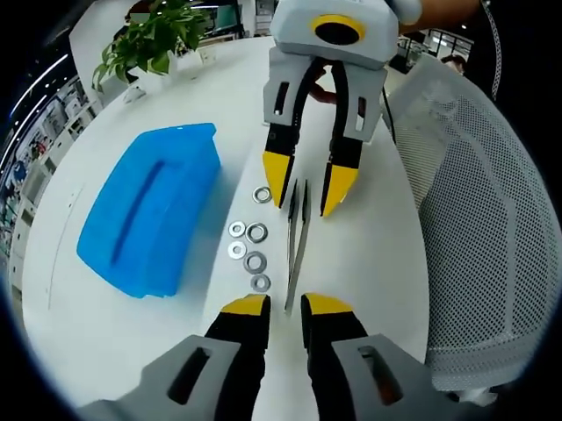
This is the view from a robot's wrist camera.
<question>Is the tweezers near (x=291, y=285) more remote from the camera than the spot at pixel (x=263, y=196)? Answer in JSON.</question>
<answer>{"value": false}</answer>
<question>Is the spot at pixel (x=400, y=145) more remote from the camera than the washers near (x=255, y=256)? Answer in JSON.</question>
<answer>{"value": true}</answer>
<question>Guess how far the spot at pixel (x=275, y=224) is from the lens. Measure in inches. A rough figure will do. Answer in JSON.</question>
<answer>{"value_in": 6}</answer>
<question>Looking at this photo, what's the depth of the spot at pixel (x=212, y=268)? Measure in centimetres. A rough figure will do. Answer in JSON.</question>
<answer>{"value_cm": 14}</answer>
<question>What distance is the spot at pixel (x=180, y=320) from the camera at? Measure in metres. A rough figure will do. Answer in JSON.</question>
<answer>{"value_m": 0.12}</answer>
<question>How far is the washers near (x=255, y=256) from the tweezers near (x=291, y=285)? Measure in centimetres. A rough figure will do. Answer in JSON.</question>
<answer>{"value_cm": 4}</answer>
